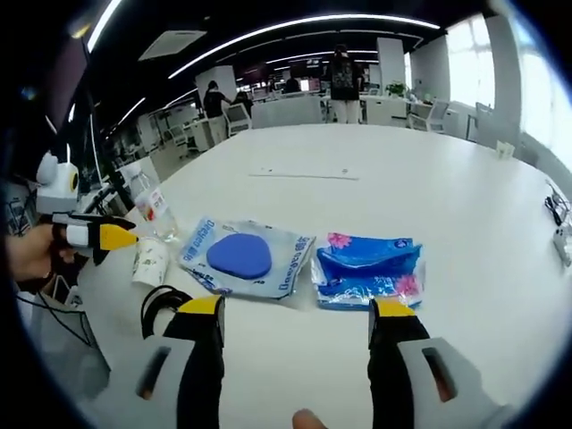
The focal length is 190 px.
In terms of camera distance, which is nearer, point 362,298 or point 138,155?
point 362,298

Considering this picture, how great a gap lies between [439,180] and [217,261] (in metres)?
0.51

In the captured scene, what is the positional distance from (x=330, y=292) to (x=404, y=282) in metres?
0.09

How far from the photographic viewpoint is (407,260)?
7.53 inches

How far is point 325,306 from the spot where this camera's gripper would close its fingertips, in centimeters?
8.9

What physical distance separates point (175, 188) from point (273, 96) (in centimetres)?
360.6

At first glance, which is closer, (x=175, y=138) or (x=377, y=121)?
(x=377, y=121)

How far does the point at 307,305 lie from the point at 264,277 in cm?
6.8

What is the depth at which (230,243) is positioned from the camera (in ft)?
0.94

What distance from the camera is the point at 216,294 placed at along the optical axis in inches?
9.06

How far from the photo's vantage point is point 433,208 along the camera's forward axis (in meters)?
0.29

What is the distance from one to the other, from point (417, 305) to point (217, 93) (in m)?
3.77

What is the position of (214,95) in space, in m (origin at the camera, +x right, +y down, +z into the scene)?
(-1.450, -2.236, 2.677)

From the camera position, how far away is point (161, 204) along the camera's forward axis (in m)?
0.30

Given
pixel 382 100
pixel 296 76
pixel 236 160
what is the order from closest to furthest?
pixel 236 160
pixel 382 100
pixel 296 76

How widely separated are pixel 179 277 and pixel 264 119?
1.06 meters

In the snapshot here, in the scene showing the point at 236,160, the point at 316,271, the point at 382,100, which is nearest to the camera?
the point at 316,271

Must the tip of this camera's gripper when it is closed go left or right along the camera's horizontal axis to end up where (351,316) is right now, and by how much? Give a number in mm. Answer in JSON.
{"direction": "right", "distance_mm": 52}

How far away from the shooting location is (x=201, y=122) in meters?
3.36

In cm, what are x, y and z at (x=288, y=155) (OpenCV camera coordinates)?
(-2.0, -19.8, 58.0)

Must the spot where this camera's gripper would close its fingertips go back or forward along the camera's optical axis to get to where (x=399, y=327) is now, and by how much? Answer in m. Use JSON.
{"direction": "back", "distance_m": 0.059}

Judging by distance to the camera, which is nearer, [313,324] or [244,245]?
[313,324]

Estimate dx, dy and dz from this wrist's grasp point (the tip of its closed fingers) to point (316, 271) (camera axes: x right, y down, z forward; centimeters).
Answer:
(1.5, 0.7, 8.4)

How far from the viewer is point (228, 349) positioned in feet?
0.55

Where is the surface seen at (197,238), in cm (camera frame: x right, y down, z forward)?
(-17.0, 3.6, 29.7)

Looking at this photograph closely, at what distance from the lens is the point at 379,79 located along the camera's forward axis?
3.67 m

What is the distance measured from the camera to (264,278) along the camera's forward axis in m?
0.23
